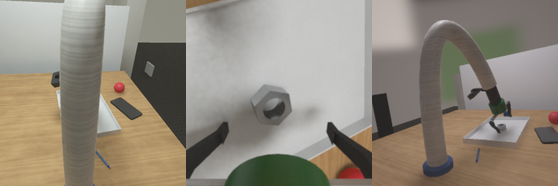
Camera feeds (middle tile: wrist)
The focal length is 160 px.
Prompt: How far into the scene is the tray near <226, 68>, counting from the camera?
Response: 6.2 in

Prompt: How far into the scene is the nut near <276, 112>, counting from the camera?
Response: 7.4 in

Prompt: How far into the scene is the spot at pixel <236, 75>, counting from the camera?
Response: 6.5 in

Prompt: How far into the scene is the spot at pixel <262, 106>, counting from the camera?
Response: 6.5 in

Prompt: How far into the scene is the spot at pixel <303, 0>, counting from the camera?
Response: 6.4 in

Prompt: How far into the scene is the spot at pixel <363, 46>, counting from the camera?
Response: 8.4 in

